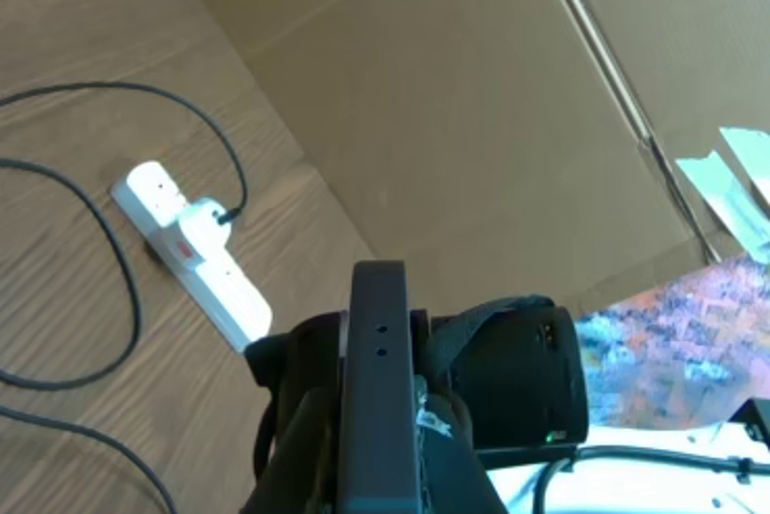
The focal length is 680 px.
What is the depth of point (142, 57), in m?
0.768
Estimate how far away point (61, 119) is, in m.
0.609
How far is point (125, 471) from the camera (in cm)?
49.9
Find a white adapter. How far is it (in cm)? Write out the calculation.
Pixel: (186, 234)
Edges: (173, 273), (229, 227)
Apparent size = √((229 - 173)² + (273 - 227)²) = 72 px
Actual size ≈ 6.8 cm
Distance from the camera = focal length · actual size / apparent size = 680 · 6.8 / 72 = 64.2 cm
